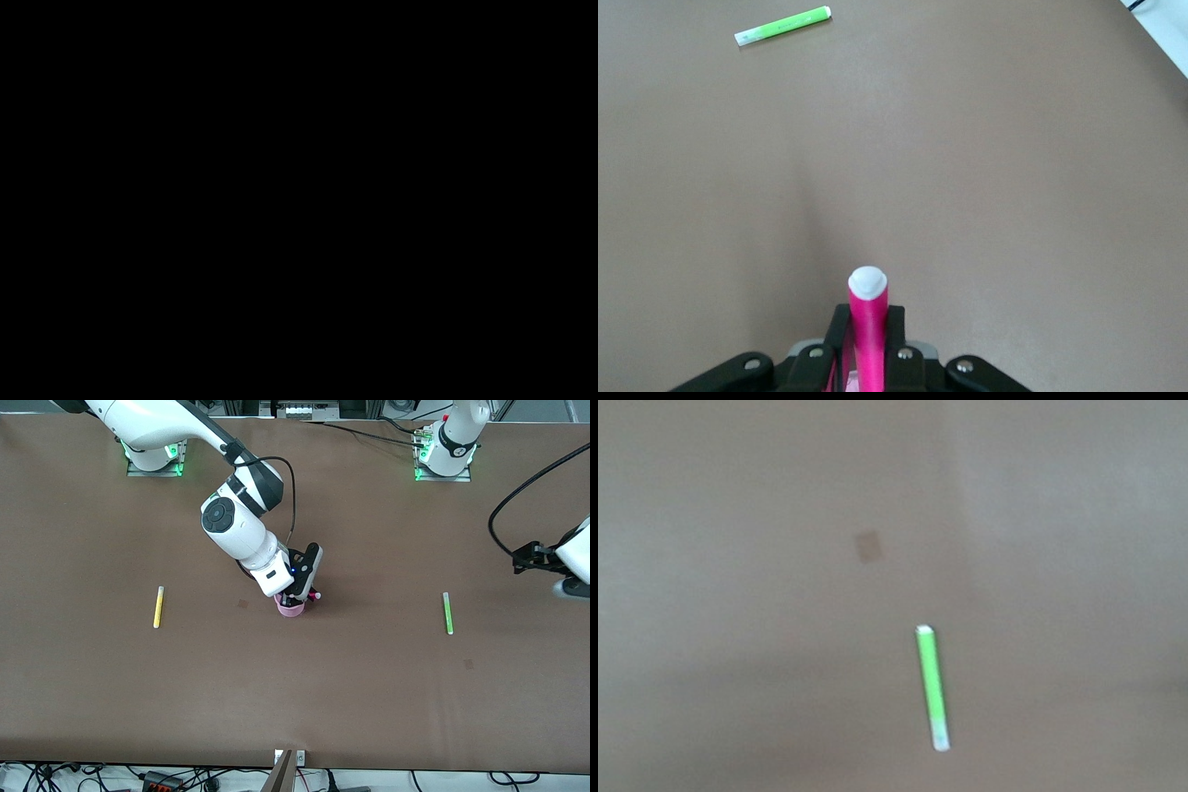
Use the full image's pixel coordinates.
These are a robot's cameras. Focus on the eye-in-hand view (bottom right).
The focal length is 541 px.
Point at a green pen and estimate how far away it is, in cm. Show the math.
Position in the image: (932, 688)
Edges: (924, 624), (942, 750)
Size in pixels = √((942 − 924)² + (750 − 624)²) = 127 px
Physical size ≈ 13.8 cm
Depth = focal length × physical size / size in pixels = 541 × 13.8 / 127 = 58.8 cm
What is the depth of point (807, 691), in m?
0.58
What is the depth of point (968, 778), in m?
0.59
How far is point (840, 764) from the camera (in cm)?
59.3
